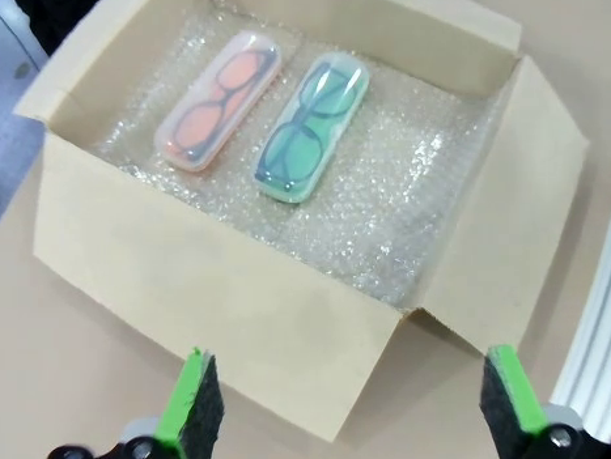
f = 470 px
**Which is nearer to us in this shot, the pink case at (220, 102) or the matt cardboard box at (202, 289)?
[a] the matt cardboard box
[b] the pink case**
[a] the matt cardboard box

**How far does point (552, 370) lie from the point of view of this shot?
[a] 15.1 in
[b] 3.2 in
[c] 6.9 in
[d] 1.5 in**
[a] 15.1 in

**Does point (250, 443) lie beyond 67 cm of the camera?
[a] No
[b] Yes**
[a] No

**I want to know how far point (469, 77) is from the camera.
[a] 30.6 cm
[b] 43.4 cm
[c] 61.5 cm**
[b] 43.4 cm

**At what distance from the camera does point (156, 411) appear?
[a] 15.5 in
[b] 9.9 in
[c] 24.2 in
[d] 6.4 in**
[a] 15.5 in

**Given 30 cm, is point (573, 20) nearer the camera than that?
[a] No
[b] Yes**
[a] No

